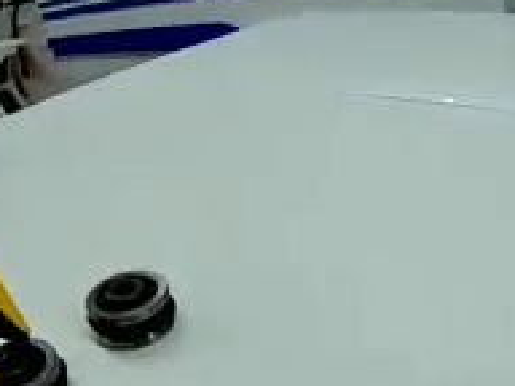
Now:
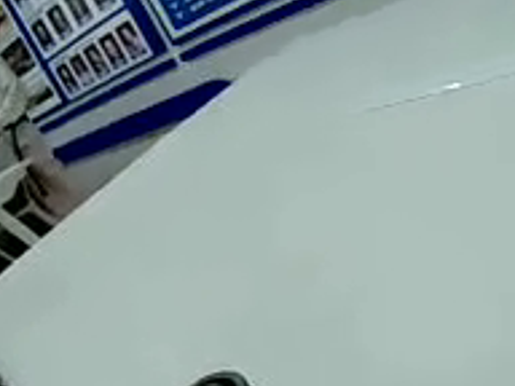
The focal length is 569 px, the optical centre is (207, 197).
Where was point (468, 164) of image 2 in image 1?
[436, 168]
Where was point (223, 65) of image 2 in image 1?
[237, 12]
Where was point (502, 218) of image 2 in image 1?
[452, 223]
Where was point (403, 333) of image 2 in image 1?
[328, 290]
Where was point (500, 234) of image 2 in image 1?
[445, 236]
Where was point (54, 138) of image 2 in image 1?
[54, 27]
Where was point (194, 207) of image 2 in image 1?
[169, 126]
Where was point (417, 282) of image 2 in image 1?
[355, 251]
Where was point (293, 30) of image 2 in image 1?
[316, 4]
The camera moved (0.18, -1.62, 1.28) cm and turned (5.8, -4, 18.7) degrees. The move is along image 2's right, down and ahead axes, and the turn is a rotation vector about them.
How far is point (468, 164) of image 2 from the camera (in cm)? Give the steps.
In image 1: (436, 168)
Lens distortion: too large to triangulate
Depth ≈ 35.5 cm
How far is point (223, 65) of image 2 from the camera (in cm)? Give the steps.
In image 1: (237, 12)
Lens distortion: too large to triangulate
Depth ≈ 288.6 cm
